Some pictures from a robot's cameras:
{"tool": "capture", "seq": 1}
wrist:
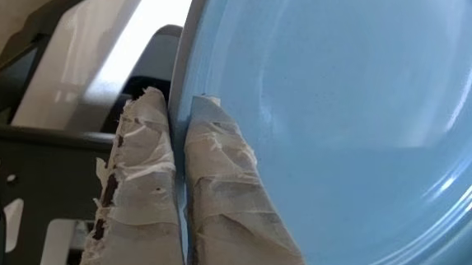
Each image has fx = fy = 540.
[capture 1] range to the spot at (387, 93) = 200 mm
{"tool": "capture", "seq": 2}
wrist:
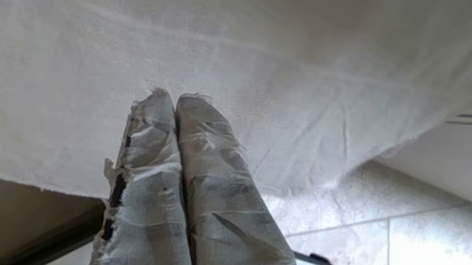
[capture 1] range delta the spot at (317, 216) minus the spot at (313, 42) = 29 mm
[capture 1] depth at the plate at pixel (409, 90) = 204 mm
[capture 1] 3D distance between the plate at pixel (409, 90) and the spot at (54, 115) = 390 mm
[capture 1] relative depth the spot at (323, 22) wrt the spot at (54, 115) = -336 mm
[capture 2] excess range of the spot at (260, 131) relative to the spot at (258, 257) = 273 mm
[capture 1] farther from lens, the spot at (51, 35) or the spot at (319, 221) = The spot at (51, 35)
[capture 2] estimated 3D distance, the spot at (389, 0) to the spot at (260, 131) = 113 mm
